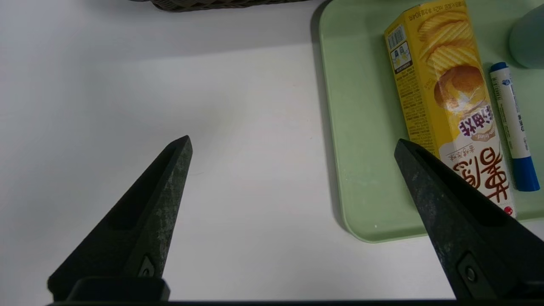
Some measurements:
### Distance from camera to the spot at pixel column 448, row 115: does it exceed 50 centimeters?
no

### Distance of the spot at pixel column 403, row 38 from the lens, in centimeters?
about 27 centimeters

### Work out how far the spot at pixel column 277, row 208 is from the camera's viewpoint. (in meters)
about 0.30 meters

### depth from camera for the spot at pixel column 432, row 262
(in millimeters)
about 305 millimeters

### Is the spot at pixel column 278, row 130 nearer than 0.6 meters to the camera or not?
yes

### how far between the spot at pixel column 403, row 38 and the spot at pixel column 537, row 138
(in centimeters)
about 20 centimeters

